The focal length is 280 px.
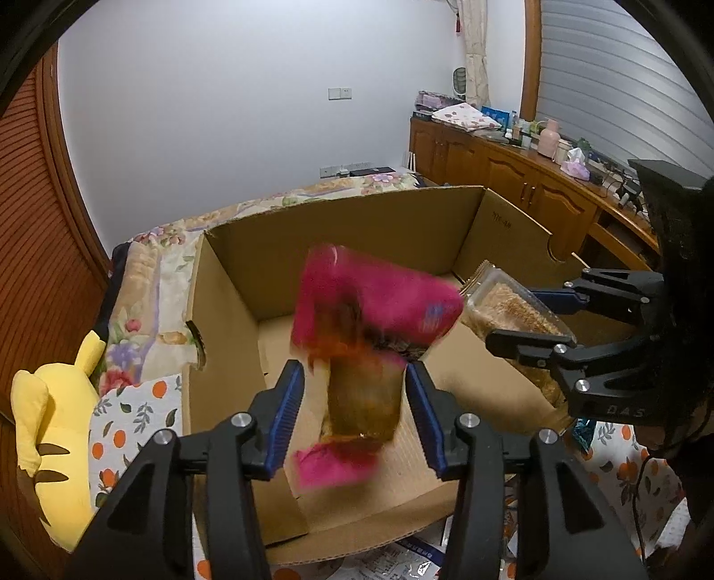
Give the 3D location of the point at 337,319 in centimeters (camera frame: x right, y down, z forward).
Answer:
(-0.8, 1.1, 12.8)

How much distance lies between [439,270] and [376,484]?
25.8 centimetres

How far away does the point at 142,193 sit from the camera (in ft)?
4.407

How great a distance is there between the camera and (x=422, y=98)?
1.612 metres

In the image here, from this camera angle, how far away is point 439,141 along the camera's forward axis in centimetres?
162.8

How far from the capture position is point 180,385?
228mm

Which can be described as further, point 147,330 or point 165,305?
point 165,305

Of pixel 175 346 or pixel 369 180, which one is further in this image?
pixel 369 180

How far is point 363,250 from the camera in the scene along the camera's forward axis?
277 millimetres

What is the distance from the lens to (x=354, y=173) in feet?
6.301

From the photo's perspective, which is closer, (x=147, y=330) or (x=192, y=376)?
(x=192, y=376)

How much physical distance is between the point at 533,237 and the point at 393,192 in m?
0.147

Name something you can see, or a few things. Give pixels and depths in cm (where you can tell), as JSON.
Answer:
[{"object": "yellow plush toy", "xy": [48, 423]}, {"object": "open cardboard box", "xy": [357, 232], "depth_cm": 26.1}, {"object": "pink snack packet", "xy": [379, 299], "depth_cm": 12.2}, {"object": "sesame candy packet", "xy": [504, 304], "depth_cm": 15.5}]

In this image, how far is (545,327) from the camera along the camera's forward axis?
14.4 cm

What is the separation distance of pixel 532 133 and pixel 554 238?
73.2 centimetres

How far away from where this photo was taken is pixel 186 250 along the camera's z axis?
34.07 inches

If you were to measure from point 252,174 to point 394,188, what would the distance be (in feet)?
3.492

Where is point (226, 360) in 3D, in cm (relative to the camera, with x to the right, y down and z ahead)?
(-8.7, 4.4, 16.9)
